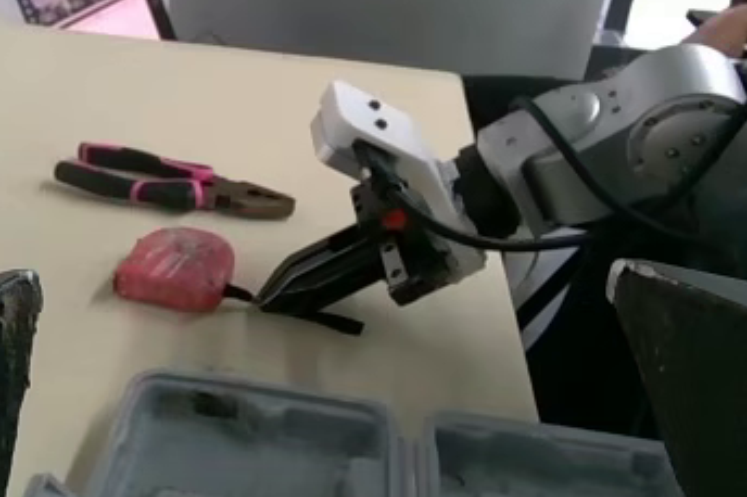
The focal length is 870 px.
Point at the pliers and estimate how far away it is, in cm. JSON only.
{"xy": [183, 185], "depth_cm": 52.6}
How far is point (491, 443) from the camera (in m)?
0.351
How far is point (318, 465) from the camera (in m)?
0.343
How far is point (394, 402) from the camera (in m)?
0.385
